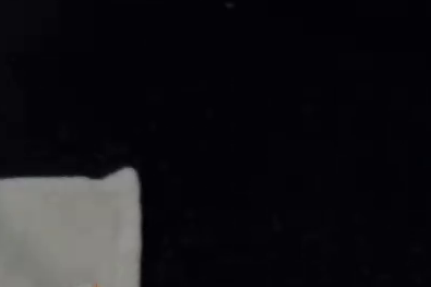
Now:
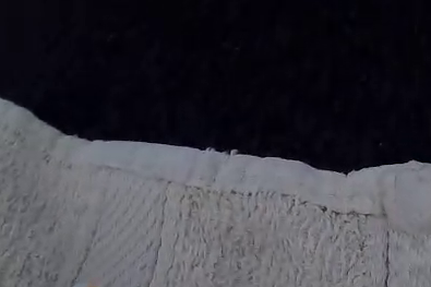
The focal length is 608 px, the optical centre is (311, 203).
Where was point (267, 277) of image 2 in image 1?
[66, 214]
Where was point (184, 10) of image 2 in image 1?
[33, 120]
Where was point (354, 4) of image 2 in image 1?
[103, 112]
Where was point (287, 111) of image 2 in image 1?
[74, 157]
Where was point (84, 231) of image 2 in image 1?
out of view
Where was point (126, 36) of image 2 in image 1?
[6, 132]
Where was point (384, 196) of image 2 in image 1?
[109, 180]
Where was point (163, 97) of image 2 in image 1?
[24, 157]
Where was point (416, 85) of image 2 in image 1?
[124, 141]
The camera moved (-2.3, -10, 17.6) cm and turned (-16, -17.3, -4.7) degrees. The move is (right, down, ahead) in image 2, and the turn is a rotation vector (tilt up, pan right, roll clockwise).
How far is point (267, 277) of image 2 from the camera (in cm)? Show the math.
Same point in image 1: (66, 214)
Lens distortion: too large to triangulate
Depth by eye: about 12.6 cm
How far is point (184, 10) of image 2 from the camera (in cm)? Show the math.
Same point in image 1: (33, 120)
Lens distortion: too large to triangulate
Depth by eye: about 16.0 cm
